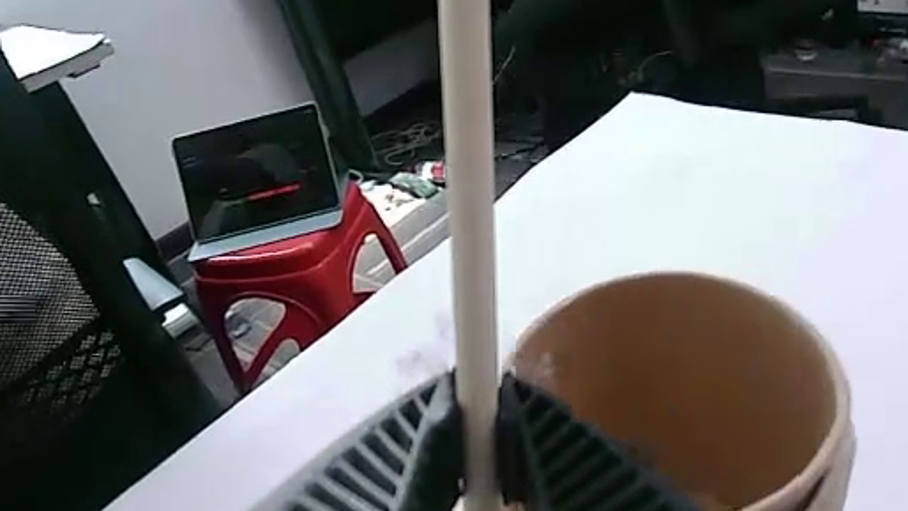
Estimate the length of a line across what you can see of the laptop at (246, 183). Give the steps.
Actual size ~ 20.9 cm
Opposite edges: (185, 199), (331, 163)
Apparent size = sqrt((331 - 185)**2 + (199 - 163)**2) = 150 px
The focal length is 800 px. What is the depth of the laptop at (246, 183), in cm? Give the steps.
Depth = focal length * actual size / apparent size = 800 * 20.9 / 150 = 111.5 cm
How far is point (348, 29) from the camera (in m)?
2.10
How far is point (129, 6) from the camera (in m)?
1.82
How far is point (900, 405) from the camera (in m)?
0.36
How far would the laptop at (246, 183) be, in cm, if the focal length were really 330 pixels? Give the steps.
Depth = focal length * actual size / apparent size = 330 * 20.9 / 150 = 46.0 cm
